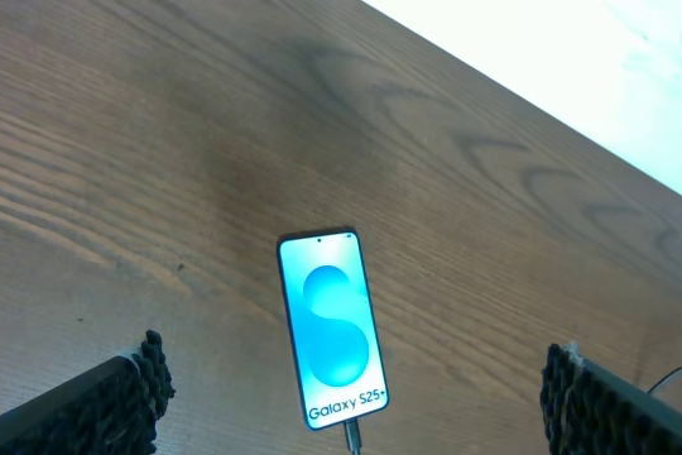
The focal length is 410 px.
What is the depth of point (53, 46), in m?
0.318
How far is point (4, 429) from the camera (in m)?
0.060
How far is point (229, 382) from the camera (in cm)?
31.6
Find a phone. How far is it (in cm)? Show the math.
Pixel: (326, 295)
Endpoints: (317, 232), (348, 419)
Size in pixels = sqrt((348 - 317)**2 + (419 - 232)**2) = 190 px
True size ~ 15.8 cm
Distance = focal length * true size / size in pixels = 410 * 15.8 / 190 = 34.1 cm
